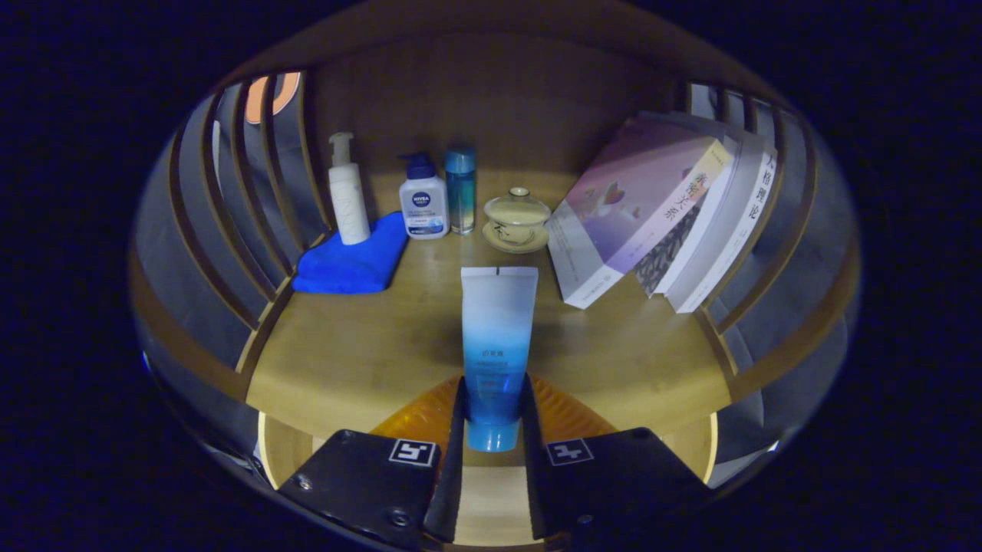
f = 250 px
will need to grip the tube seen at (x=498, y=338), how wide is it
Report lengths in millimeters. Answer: Roughly 31 millimeters
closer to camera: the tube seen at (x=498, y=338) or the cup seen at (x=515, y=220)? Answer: The tube
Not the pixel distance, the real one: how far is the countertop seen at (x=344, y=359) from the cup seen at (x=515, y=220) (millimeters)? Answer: Roughly 245 millimeters
